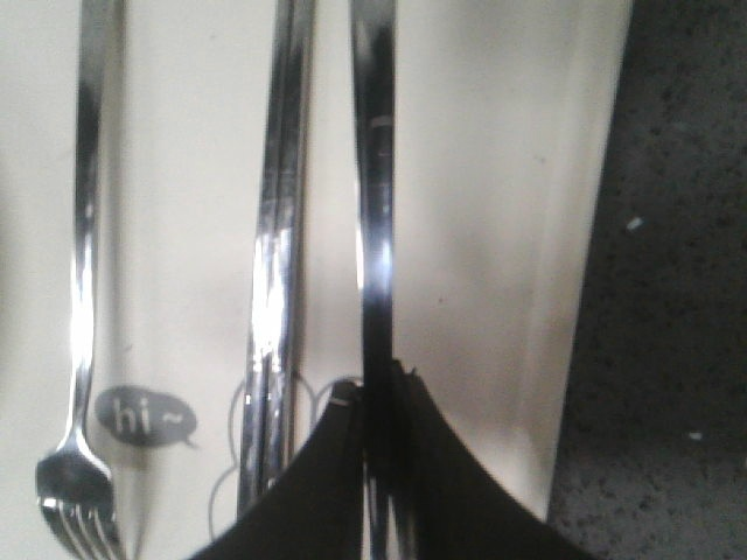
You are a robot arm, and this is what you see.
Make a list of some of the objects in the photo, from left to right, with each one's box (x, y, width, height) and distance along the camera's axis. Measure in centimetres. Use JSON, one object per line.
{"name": "white plastic tray", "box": [0, 0, 630, 560], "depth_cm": 14.1}
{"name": "silver metal fork", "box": [36, 0, 89, 560], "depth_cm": 16.1}

